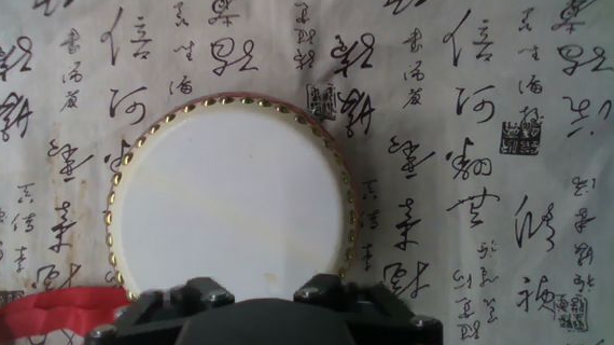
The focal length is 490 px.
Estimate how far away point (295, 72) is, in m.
0.416
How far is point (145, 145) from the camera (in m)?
0.312
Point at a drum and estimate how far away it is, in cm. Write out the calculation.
Position in the image: (232, 210)
Edges: (108, 196), (356, 196)
Size in the image = 356 - 108 = 248 px
Actual size: about 15.9 cm
Depth = focal length * actual size / size in the image = 490 * 15.9 / 248 = 31.4 cm
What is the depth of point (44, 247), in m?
0.419
